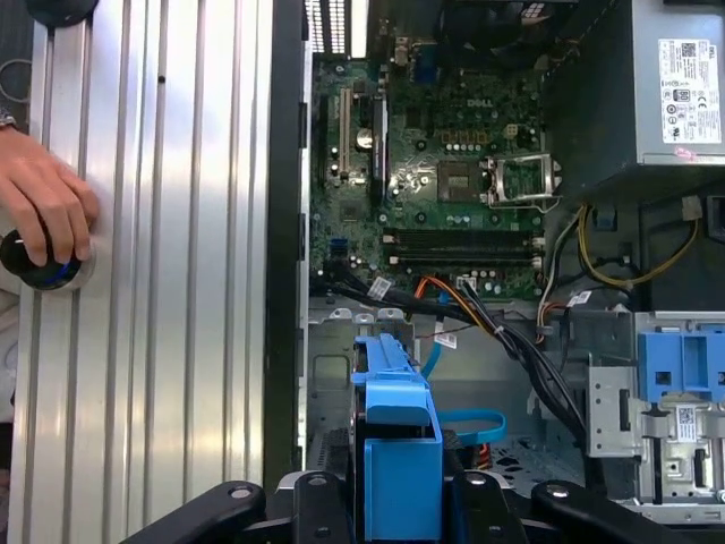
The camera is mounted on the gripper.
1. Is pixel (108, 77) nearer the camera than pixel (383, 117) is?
No
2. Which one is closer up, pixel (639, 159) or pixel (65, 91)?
Pixel (639, 159)
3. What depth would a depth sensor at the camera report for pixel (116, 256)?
~46.9 centimetres
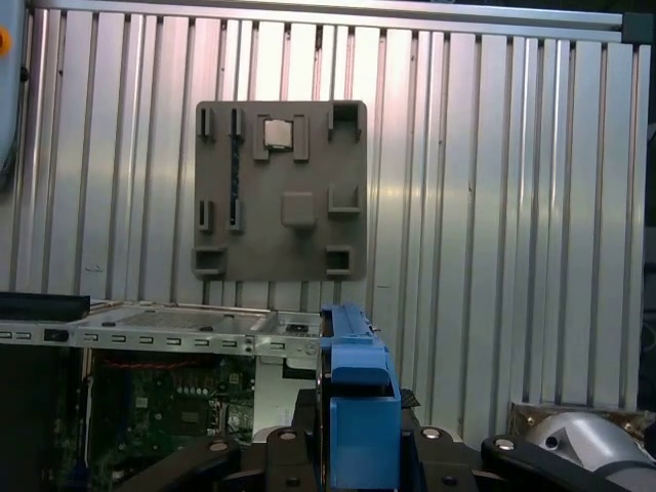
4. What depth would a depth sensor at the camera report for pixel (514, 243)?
~49.4 centimetres
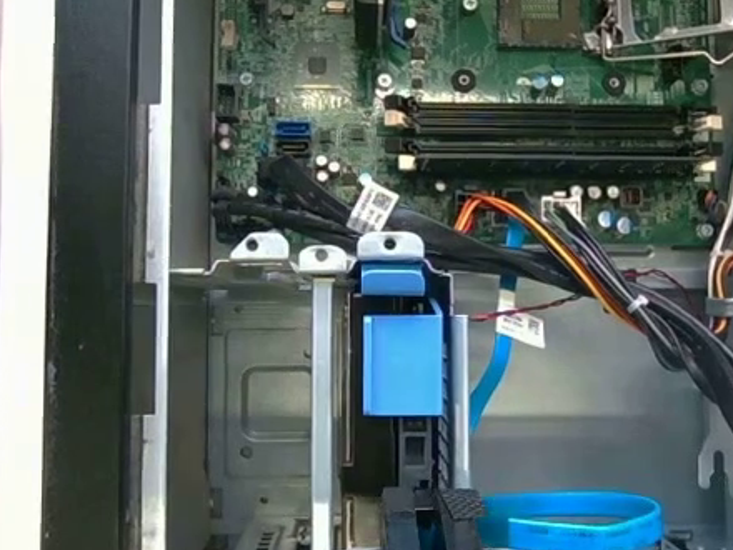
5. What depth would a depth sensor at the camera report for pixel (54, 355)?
~15.7 centimetres
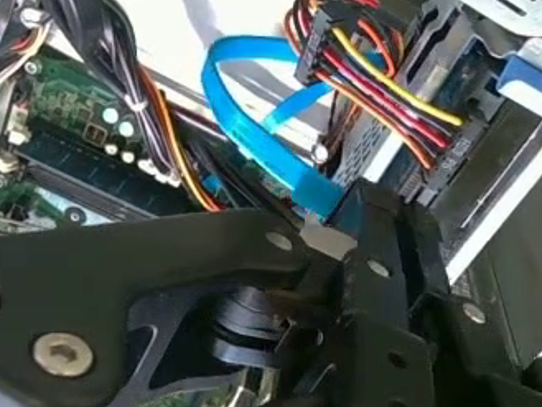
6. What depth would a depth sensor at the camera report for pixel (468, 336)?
~11.6 centimetres
